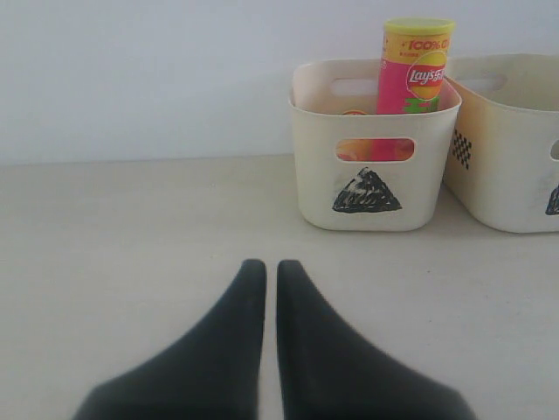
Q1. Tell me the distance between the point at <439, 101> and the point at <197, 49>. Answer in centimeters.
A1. Somewhere around 34.2 cm.

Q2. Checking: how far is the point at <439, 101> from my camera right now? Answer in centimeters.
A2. Around 48.8 cm.

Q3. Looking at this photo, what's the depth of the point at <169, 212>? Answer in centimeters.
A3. About 55.5 cm from the camera.

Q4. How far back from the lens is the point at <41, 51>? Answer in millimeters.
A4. Estimated at 622 mm.

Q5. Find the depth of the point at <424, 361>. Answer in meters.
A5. Close to 0.331 m.

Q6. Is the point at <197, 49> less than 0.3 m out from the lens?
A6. No.

